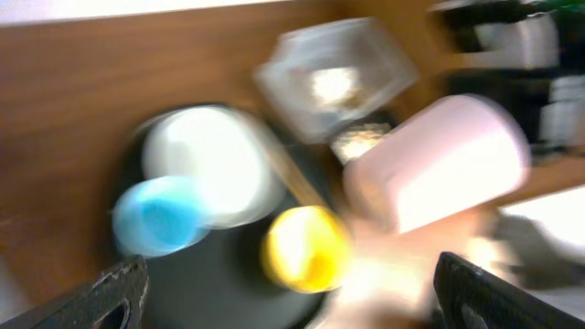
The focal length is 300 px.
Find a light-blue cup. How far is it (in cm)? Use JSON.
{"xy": [159, 224], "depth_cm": 29.2}
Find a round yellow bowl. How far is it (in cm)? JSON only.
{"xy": [307, 240], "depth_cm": 47.1}
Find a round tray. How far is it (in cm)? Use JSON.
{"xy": [212, 292], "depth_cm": 37.1}
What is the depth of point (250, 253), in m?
0.421
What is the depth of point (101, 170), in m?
0.364
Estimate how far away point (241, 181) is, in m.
0.459
